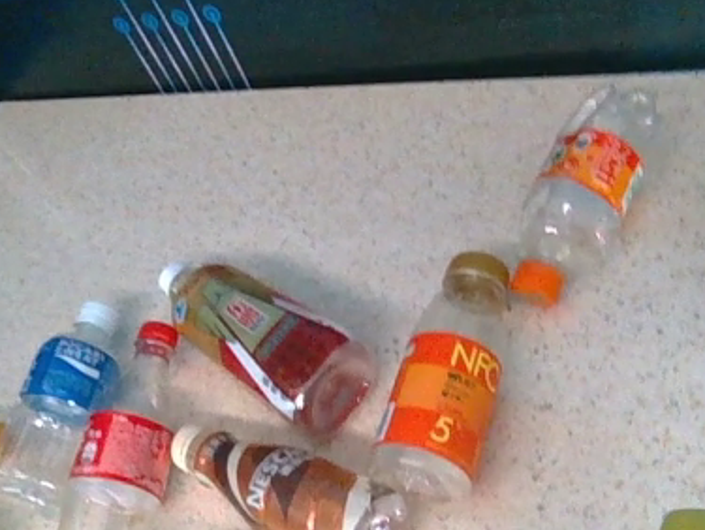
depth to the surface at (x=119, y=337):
23 inches
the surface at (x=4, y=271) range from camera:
27 inches
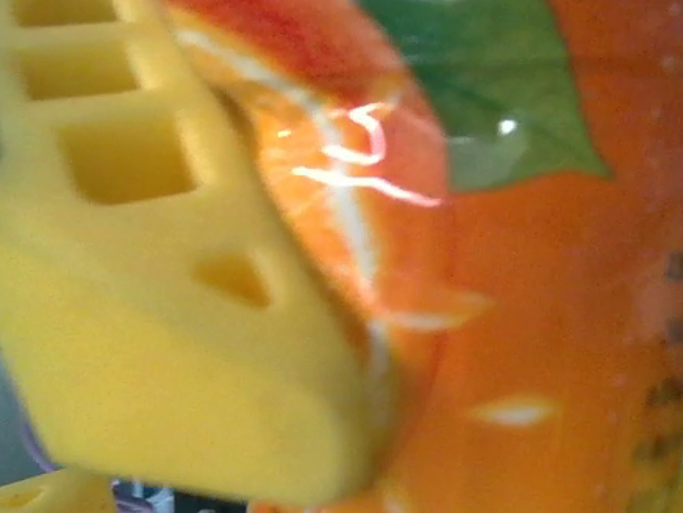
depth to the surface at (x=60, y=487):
3 inches
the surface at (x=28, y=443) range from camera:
26 inches
